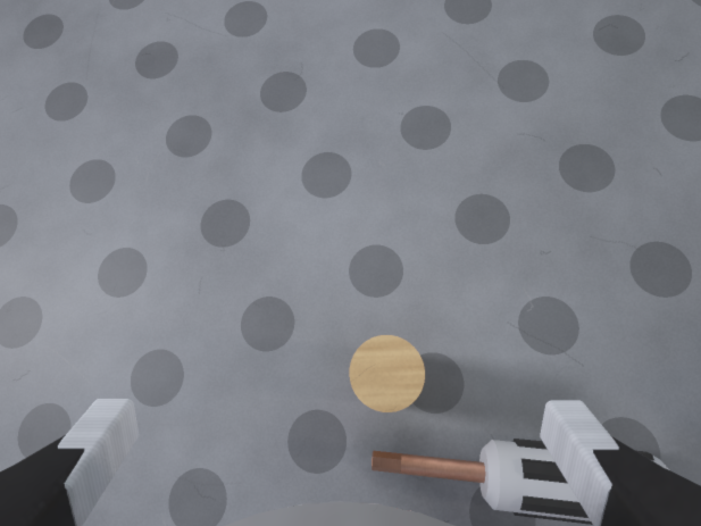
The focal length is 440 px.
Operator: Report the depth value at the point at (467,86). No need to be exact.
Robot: ~20 cm
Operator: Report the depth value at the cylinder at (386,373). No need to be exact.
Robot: ~12 cm
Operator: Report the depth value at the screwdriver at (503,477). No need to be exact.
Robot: ~14 cm
